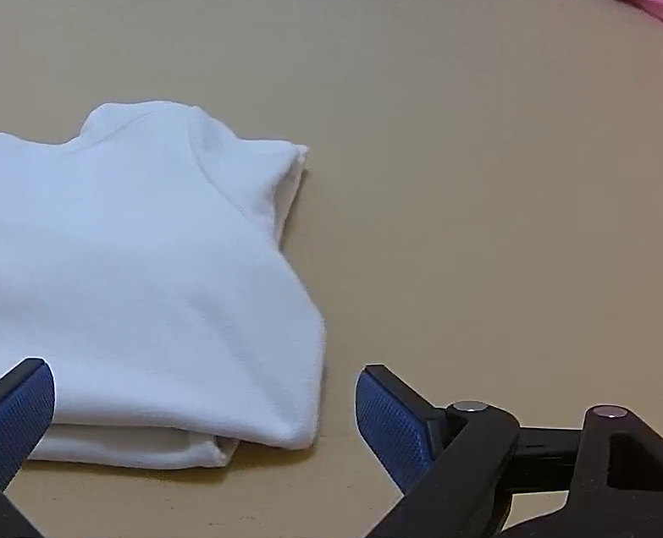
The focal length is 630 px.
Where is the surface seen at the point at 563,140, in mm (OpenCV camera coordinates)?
(209, -108, 529)

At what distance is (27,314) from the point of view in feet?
0.915

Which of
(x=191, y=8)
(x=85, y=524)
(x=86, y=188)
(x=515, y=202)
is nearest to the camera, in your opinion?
(x=85, y=524)

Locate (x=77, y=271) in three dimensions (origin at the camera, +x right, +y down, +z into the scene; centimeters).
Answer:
(-12.4, 0.2, 29.5)

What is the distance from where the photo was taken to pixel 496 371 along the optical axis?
32.3 centimetres

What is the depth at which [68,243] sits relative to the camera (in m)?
0.306

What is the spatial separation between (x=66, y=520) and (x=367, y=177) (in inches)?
12.51

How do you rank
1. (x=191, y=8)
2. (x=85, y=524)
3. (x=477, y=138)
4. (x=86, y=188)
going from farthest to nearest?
(x=191, y=8) > (x=477, y=138) > (x=86, y=188) > (x=85, y=524)

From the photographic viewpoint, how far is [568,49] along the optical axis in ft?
2.386

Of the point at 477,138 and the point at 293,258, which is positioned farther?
the point at 477,138

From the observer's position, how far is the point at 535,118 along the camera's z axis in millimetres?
562

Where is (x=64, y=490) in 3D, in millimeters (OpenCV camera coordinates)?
(-114, 101, 252)

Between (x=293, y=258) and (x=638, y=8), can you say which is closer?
(x=293, y=258)

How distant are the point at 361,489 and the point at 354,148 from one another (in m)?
0.301

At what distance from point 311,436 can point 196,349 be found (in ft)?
0.214

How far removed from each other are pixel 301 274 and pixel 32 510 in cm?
20.3

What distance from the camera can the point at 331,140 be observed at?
509 mm

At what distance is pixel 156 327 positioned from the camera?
0.931 feet

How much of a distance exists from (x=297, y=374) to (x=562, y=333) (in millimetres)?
159

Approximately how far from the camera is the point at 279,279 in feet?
1.024

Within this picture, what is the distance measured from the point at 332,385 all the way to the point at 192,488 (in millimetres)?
88

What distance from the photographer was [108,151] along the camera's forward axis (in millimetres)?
388
